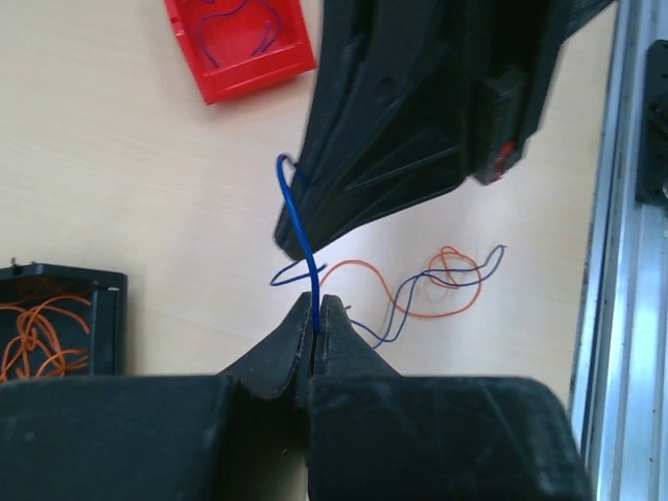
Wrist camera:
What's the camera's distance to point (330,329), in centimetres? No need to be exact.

11

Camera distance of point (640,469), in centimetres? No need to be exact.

33

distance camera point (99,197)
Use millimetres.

405

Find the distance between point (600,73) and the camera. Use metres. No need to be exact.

0.44

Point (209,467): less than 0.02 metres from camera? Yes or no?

No

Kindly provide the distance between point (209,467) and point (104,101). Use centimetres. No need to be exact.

51

